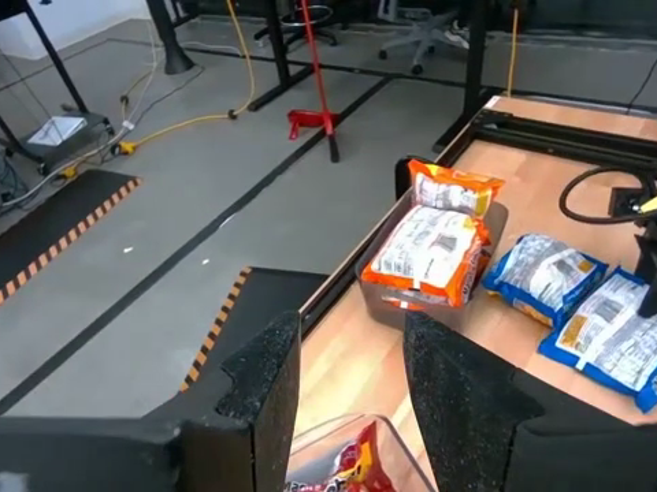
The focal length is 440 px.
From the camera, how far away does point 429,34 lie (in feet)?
10.367

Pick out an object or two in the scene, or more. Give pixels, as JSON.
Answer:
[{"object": "clear bin", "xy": [431, 253]}]

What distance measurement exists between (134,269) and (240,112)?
1446 millimetres

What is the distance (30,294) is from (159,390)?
0.894 meters

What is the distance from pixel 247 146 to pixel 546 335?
2334 mm

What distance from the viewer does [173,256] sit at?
198.4 cm

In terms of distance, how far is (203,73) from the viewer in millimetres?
3507

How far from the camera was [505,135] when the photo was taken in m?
0.836

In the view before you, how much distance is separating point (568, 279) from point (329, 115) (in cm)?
219.8

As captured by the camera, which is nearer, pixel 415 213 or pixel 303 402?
pixel 303 402

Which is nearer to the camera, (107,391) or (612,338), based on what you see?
(612,338)

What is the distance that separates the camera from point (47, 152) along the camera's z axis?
2617mm

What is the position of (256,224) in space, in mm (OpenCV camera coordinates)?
(-344, -100, 2094)

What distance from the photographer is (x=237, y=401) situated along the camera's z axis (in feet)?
0.203

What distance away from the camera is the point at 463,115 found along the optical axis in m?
2.596

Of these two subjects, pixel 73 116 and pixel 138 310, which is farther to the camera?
pixel 73 116

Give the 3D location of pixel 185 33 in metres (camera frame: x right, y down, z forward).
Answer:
(-1.414, -2.095, 4.295)

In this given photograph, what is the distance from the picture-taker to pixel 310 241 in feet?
6.446
